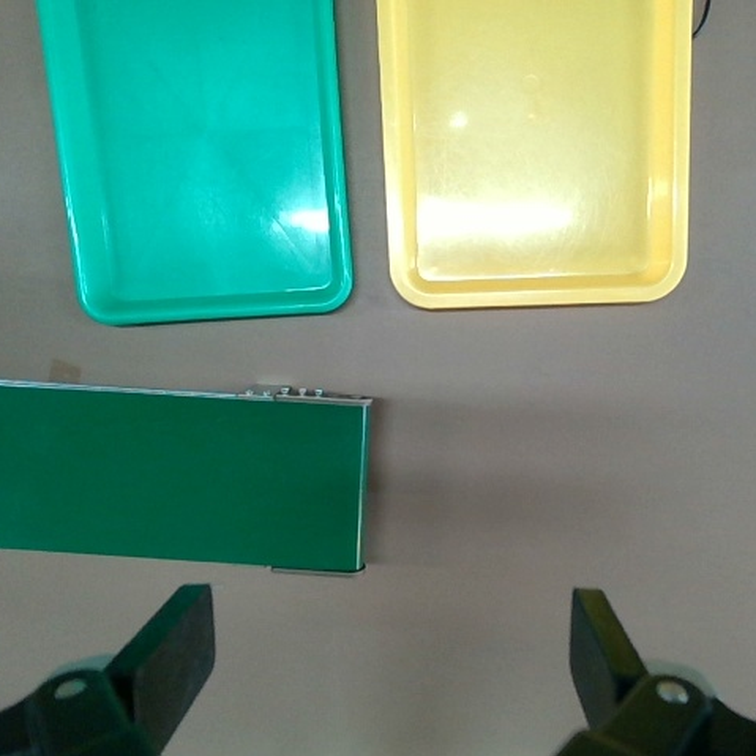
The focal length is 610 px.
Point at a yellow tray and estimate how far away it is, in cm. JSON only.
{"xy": [537, 114], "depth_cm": 54.7}
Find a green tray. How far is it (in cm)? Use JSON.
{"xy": [198, 106], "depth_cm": 54.9}
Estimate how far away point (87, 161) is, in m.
0.55
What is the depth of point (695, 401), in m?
0.58
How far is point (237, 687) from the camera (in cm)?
63.0
